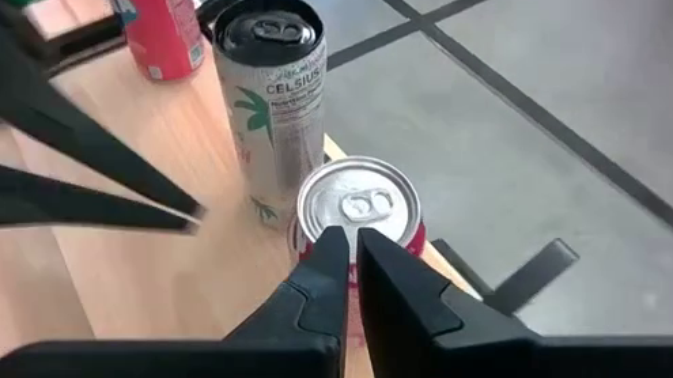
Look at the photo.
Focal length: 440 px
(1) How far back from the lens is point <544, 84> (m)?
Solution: 1.63 m.
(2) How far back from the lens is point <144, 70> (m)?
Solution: 0.39 m.
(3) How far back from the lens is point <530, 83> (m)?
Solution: 1.64 m.
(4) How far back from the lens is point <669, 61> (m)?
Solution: 1.70 m.
